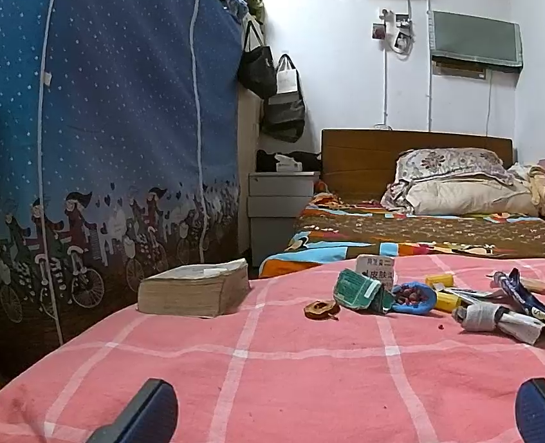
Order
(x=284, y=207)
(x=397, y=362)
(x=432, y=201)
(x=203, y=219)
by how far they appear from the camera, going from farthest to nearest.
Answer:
(x=284, y=207) > (x=432, y=201) > (x=203, y=219) > (x=397, y=362)

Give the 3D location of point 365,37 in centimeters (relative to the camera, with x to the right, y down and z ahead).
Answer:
(63.9, -140.7, 269.8)

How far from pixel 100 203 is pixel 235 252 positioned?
3.959ft

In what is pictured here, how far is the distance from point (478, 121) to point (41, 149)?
2808mm

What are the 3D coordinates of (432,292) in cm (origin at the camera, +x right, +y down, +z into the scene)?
(13.1, 5.7, 30.4)

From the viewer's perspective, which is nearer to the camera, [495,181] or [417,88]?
[495,181]

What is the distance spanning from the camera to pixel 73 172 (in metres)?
0.81

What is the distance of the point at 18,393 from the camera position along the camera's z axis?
20.8 centimetres

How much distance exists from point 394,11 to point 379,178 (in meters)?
1.34

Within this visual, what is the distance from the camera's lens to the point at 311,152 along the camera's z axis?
2.85m

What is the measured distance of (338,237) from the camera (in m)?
1.23

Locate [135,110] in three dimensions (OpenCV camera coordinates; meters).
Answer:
(-0.388, -0.313, 1.033)

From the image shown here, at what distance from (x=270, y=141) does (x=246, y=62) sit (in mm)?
837

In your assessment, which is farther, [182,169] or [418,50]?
[418,50]

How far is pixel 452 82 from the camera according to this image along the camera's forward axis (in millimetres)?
2617

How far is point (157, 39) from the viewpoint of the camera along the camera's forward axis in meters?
1.11

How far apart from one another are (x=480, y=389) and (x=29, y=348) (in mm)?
920

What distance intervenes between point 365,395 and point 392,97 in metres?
2.83

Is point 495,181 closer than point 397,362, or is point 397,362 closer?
point 397,362

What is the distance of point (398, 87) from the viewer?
270.3 cm

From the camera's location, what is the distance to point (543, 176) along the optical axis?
6.727 ft

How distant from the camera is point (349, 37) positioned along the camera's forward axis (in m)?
2.72

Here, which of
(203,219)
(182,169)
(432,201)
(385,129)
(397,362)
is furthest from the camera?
(385,129)
